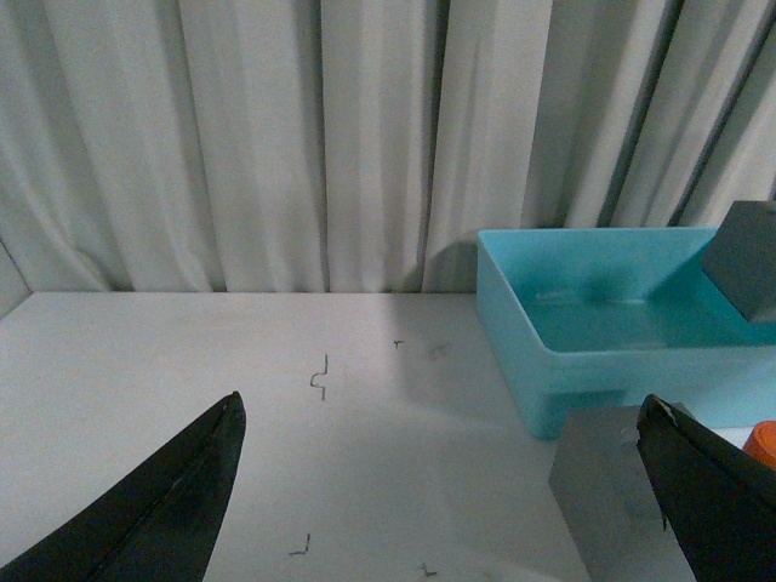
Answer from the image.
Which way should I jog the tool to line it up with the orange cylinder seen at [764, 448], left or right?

The answer is right.

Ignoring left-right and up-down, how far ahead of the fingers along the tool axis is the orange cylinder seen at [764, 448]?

15.3 cm ahead.

